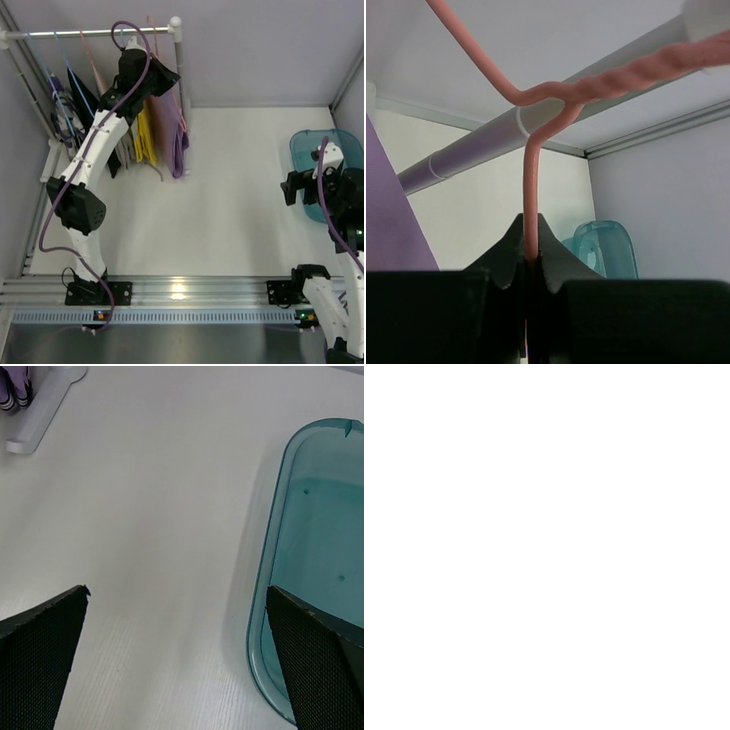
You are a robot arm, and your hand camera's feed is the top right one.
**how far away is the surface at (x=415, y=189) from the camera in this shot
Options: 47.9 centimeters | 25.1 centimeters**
25.1 centimeters

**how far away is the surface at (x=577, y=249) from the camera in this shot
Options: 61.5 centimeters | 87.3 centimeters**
61.5 centimeters

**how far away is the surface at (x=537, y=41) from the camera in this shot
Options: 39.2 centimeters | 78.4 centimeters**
39.2 centimeters

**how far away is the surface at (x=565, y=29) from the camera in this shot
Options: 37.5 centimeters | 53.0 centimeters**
37.5 centimeters

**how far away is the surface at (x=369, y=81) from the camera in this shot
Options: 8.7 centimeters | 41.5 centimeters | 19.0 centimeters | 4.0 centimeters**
41.5 centimeters

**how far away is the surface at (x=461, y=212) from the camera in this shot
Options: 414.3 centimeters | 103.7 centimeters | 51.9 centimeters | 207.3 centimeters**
51.9 centimeters

